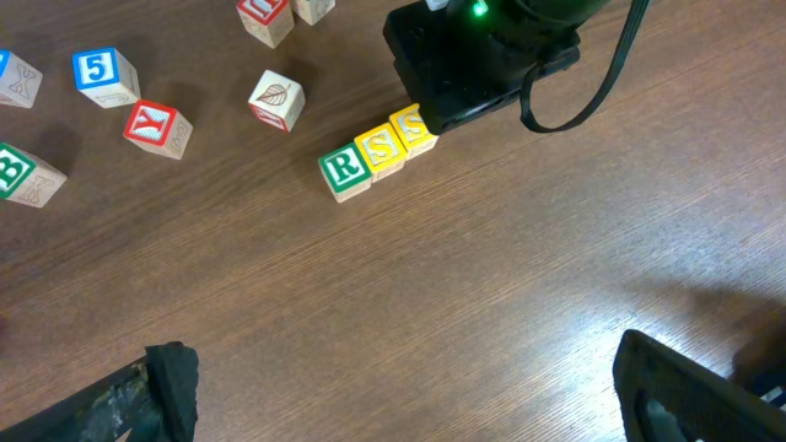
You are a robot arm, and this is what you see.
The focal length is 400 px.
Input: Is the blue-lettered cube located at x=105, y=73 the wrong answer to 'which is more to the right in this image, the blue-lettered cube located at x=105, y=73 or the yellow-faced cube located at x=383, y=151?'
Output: yes
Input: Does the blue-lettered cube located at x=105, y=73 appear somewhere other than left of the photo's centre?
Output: no
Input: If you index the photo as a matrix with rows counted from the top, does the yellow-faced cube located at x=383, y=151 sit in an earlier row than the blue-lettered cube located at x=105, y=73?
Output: no
